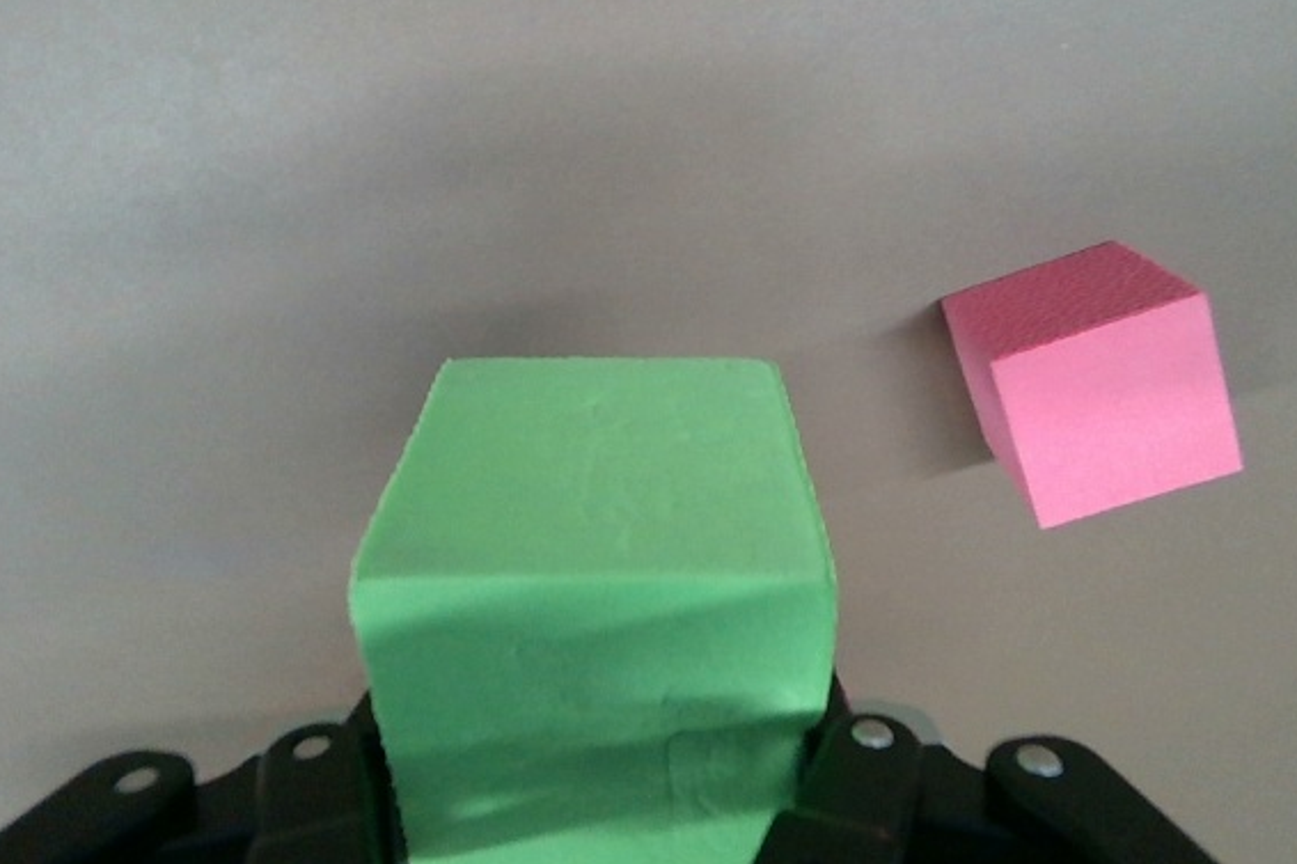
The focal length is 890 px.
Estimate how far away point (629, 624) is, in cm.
10.1
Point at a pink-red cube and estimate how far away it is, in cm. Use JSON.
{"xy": [1089, 351], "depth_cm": 24.7}
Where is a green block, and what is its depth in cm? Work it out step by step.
Position in the image: (594, 587)
Endpoints: (351, 614), (835, 614)
Size in the image = 835 - 351 = 484 px
Real size ≈ 5.5 cm
Distance = focal length × real size / size in the image = 890 × 5.5 / 484 = 10.1 cm
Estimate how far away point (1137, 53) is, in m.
0.274
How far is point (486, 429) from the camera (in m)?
0.129
